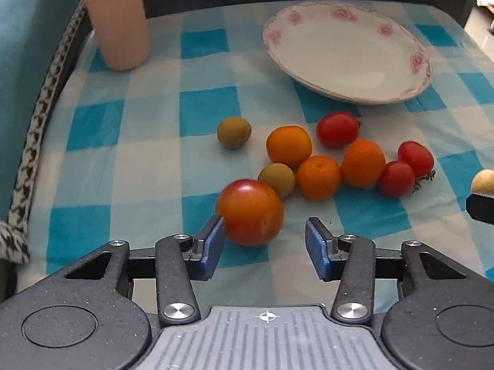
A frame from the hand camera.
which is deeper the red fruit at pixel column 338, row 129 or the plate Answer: My answer is the plate.
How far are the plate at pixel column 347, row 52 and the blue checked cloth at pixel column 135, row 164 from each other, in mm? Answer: 252 mm
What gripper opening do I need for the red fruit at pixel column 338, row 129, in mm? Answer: Roughly 36 mm.
